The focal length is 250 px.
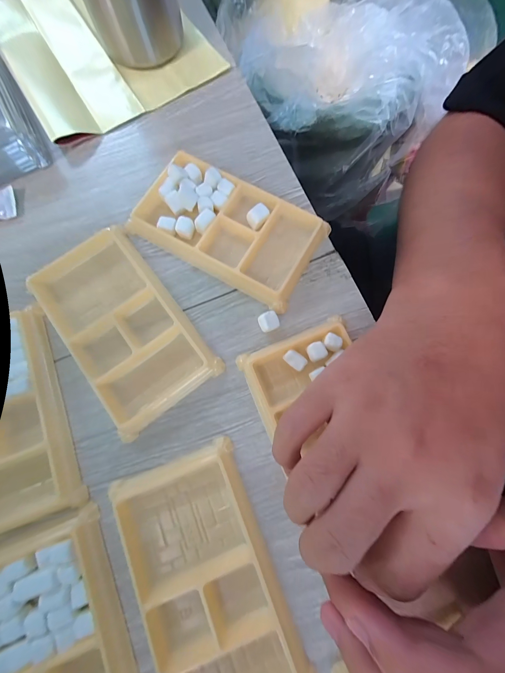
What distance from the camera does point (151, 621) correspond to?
0.460 ft

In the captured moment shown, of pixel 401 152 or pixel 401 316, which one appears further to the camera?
pixel 401 152

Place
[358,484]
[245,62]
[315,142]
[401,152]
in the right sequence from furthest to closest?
[401,152] > [315,142] > [245,62] > [358,484]

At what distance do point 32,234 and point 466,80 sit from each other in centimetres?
38.4

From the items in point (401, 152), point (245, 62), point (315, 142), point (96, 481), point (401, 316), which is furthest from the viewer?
point (401, 152)

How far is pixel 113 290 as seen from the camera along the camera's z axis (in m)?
0.187

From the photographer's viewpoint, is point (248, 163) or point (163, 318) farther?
point (248, 163)

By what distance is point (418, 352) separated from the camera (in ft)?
0.388

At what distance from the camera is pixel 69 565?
0.140 m

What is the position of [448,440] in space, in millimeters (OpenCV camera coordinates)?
(76, 41, 99)

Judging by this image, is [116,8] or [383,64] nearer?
[116,8]

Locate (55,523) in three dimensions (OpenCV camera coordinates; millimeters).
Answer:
(-117, 112, 151)

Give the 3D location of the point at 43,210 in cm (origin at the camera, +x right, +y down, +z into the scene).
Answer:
(-16.7, -10.1, 20.2)

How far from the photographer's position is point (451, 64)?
390 millimetres

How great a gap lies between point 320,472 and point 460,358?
81 mm

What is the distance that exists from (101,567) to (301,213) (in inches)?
10.22

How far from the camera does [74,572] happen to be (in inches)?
5.54

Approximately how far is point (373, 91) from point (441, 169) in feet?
1.142

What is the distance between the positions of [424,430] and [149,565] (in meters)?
0.165

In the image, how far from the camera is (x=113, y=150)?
0.213m

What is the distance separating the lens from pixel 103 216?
200 mm

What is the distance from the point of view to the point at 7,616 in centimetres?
13.7

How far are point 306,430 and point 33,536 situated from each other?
0.172 metres
